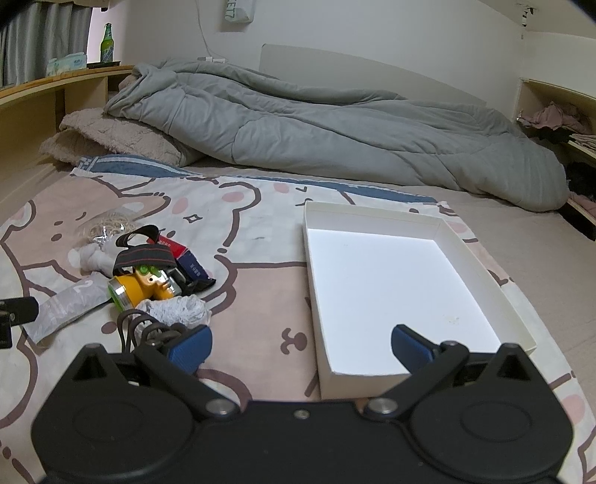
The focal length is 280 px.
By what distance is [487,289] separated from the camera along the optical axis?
0.36 metres

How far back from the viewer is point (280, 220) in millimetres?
491

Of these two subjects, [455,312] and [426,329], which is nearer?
[426,329]

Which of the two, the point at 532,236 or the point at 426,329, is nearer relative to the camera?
the point at 426,329

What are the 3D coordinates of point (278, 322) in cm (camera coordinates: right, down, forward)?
(-2.9, 7.2, 30.6)

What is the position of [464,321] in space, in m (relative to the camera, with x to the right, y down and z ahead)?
(0.226, 0.088, 0.339)

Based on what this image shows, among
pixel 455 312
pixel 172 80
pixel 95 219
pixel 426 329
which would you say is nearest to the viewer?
pixel 426 329

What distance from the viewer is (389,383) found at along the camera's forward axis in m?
0.23

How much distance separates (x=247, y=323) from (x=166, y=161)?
56.4 cm

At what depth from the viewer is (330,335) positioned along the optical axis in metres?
0.29

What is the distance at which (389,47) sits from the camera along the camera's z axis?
0.98 m

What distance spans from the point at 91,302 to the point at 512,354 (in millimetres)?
378

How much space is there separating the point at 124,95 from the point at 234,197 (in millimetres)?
463

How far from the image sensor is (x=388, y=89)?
108.5 cm

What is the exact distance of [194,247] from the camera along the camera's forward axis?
407 mm

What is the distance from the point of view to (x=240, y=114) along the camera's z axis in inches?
28.67

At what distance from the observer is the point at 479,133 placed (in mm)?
955

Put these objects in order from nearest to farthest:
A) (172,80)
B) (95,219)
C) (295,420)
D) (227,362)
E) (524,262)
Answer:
(295,420) < (227,362) < (95,219) < (524,262) < (172,80)

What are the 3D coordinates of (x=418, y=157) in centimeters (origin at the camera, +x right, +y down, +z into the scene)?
(35.4, -31.4, 77.0)

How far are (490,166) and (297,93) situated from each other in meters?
0.76

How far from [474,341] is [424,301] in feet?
0.31

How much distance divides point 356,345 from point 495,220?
0.69 meters

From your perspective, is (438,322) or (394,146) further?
(394,146)
